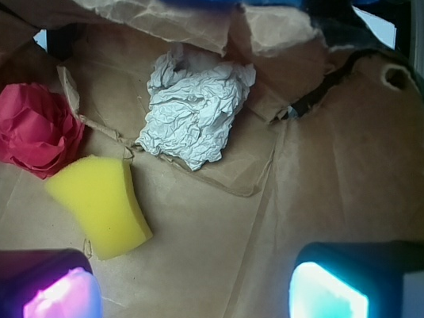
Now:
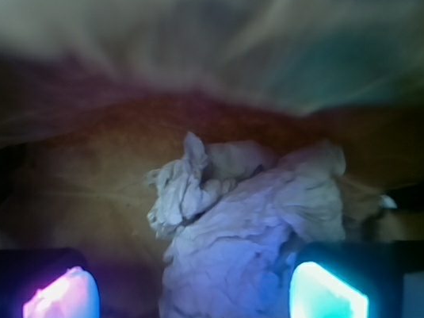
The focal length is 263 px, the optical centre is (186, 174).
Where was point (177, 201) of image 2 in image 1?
[160, 74]
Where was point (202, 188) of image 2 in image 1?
[175, 71]
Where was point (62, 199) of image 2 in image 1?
[101, 66]
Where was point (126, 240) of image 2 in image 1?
[132, 100]
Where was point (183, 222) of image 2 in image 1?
[161, 87]
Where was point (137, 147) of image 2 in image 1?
[151, 44]
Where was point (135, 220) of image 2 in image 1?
[141, 89]
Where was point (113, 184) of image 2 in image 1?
[133, 64]
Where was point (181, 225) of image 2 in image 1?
[159, 88]
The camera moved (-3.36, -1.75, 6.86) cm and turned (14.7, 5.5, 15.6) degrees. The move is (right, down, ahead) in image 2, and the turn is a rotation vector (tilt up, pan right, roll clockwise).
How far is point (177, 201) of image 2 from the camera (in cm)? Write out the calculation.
Match in image 1: (160, 74)
Lens distortion: small
Corrected for the turn = (160, 74) rotated by (-14.7, -5.5, -15.6) degrees = (120, 157)
Disparity in x = 120 - 177 = -57 px
Pixels from centre = 120 - 186 = -66 px
Depth = (focal length × move right - pixels from centre × move ahead) / disparity = (263 × (-3.36) - (-66) × 6.86) / (-57) = (-883.68 - (-452.76)) / (-57) = -430.92 / (-57) = 7.6 cm
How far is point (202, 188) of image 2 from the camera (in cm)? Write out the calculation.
Match in image 1: (175, 71)
Lens distortion: small
Corrected for the turn = (175, 71) rotated by (-14.7, -5.5, -15.6) degrees = (134, 151)
Disparity in x = 134 - 202 = -68 px
Pixels from centre = 134 - 186 = -52 px
Depth = (focal length × move right - pixels from centre × move ahead) / disparity = (263 × (-3.36) - (-52) × 6.86) / (-68) = (-883.68 - (-356.72)) / (-68) = -526.96 / (-68) = 7.7 cm
